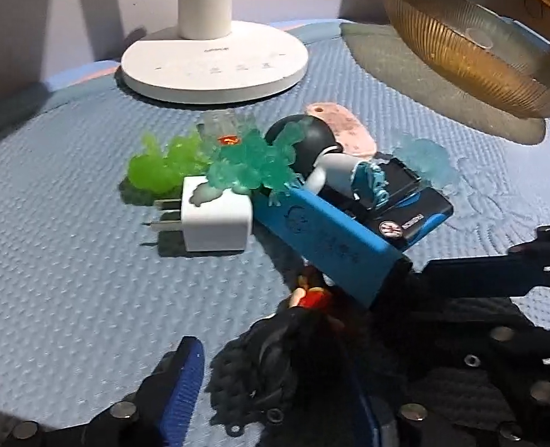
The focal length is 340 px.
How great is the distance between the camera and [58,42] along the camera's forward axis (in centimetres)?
25.4

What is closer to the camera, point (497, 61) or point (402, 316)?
point (402, 316)

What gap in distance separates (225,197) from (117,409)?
92 millimetres

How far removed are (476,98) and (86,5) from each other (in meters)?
0.406

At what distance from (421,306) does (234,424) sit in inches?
3.24

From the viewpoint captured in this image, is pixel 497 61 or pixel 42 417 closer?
pixel 42 417

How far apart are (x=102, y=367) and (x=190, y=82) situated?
189 millimetres

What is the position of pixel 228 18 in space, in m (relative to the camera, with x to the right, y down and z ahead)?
(-0.041, -0.190, 0.273)

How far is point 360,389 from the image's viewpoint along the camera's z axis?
0.083m

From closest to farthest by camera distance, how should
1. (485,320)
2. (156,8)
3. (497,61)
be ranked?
(485,320) < (497,61) < (156,8)

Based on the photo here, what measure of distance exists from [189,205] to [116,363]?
0.232 feet

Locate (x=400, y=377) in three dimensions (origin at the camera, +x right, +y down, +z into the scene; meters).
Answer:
(0.052, 0.062, 0.125)

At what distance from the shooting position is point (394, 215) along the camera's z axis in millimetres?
167

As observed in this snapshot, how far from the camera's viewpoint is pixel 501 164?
0.235 m

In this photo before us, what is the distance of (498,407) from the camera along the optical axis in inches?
4.64

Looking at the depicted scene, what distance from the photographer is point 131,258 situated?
0.148 meters

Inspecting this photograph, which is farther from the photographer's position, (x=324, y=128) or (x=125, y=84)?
(x=125, y=84)

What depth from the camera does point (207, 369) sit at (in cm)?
12.2

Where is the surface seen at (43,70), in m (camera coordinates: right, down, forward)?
(-0.228, -0.161, 0.262)

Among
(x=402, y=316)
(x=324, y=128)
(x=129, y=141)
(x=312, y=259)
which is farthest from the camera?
(x=129, y=141)

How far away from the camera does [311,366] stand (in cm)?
10.9

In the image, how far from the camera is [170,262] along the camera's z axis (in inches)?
5.87

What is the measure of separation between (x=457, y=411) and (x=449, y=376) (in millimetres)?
17
